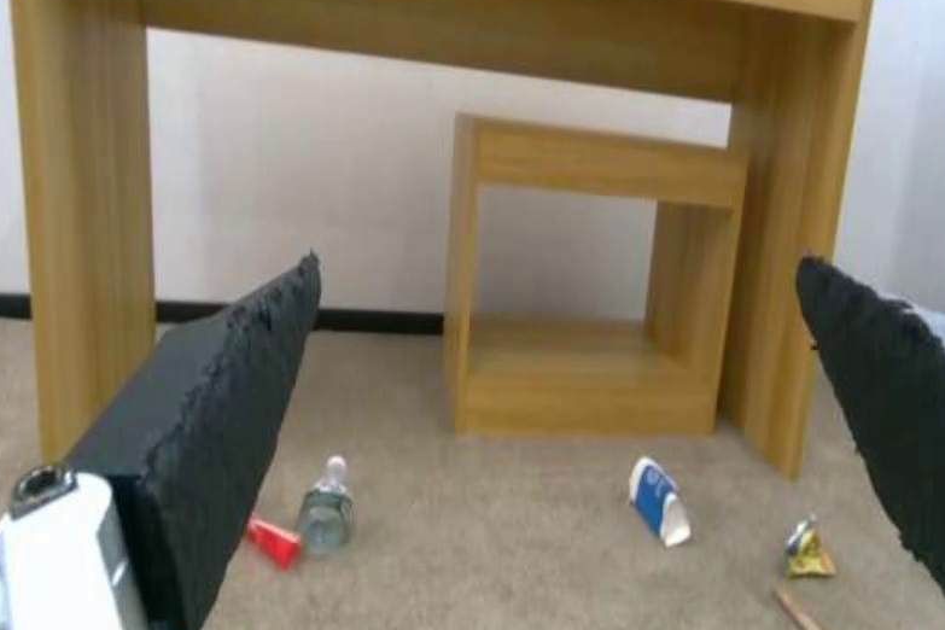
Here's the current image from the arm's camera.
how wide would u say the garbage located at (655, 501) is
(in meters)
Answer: 0.075
